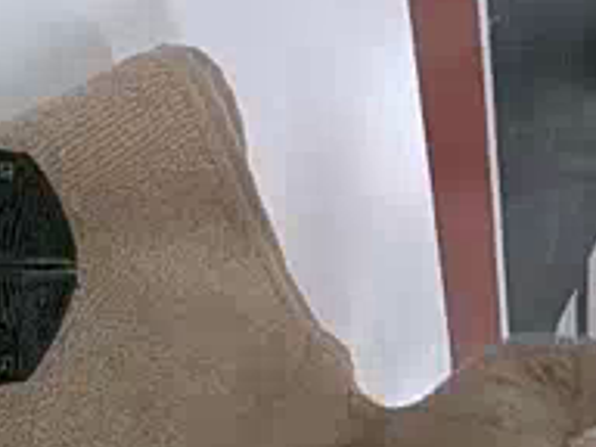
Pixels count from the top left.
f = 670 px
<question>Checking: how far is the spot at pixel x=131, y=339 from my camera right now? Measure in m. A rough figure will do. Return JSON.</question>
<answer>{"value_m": 0.23}</answer>
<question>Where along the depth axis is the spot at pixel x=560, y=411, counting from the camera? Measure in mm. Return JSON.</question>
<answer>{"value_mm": 260}</answer>
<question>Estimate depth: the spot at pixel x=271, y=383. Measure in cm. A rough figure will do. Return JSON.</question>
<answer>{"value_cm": 28}</answer>
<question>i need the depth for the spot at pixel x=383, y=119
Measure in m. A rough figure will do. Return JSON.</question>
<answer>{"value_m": 0.41}</answer>
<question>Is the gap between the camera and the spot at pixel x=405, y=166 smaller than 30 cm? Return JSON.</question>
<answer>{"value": false}</answer>
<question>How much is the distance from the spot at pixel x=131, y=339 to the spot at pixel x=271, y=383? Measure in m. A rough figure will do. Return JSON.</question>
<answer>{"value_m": 0.07}</answer>
